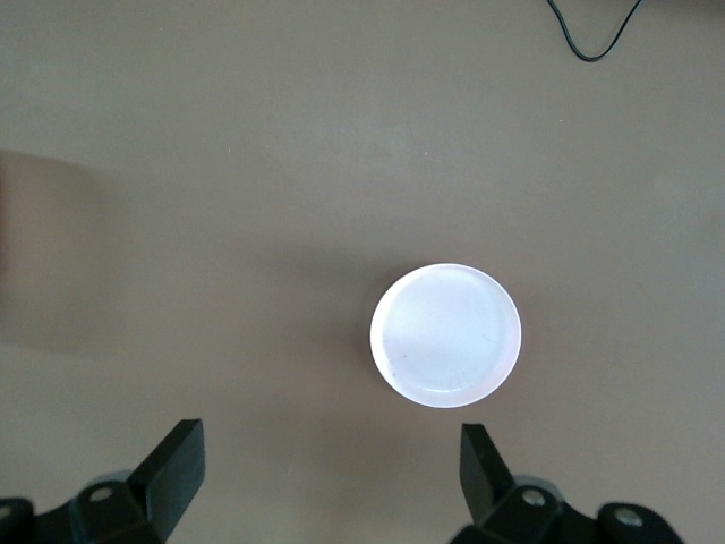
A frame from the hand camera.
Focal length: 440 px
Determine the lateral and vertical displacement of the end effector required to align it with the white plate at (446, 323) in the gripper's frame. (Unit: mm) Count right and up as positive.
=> 117, -48
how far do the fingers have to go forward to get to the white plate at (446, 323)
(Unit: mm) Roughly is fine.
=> 385
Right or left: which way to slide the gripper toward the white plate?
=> right
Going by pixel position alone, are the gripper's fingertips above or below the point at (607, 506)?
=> above
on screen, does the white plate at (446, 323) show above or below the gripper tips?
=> above
